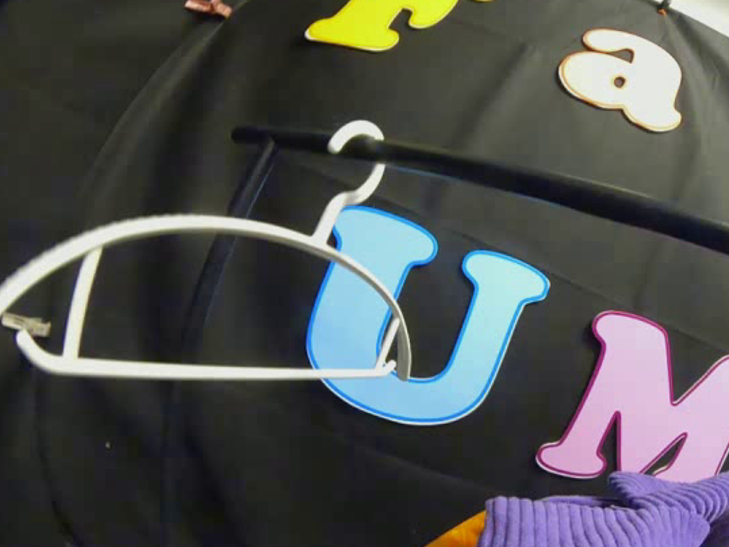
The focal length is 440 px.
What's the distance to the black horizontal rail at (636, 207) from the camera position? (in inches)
around 6.4 inches
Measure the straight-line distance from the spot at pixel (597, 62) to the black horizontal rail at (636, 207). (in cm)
around 64.5 centimetres
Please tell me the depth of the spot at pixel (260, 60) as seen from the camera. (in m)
around 0.744 metres
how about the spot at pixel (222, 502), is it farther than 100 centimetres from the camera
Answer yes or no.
no
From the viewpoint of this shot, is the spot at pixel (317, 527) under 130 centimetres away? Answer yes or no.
yes
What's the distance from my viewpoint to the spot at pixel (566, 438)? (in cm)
around 52.3 centimetres
